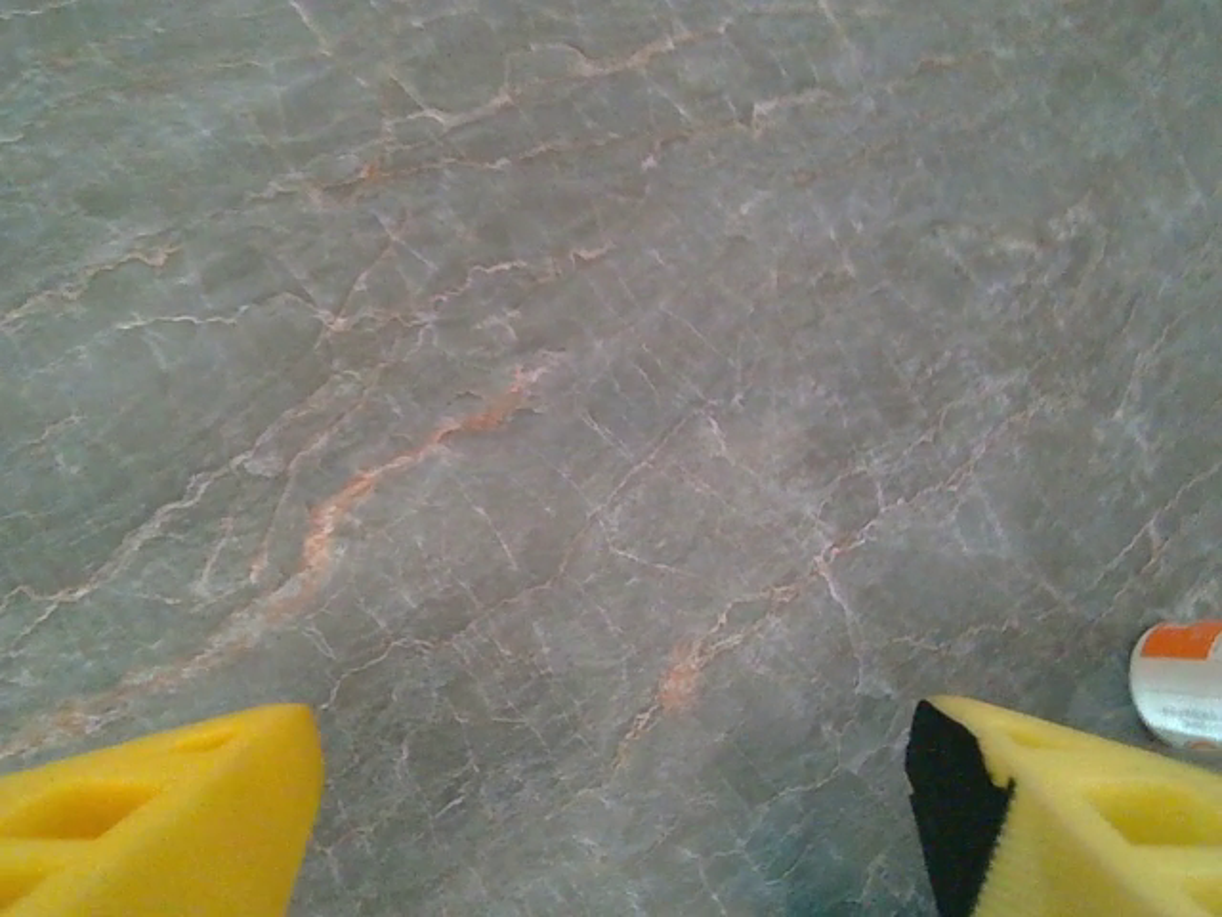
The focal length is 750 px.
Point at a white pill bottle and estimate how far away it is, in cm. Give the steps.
Location: (1177, 658)
Edges: (1176, 623), (1176, 746)
Size in pixels = 746 - 623 = 123 px
Actual size ≈ 4.1 cm
Distance = focal length × actual size / size in pixels = 750 × 4.1 / 123 = 25.0 cm
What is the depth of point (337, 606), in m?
0.210
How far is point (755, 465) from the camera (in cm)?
24.9
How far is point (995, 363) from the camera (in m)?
0.282
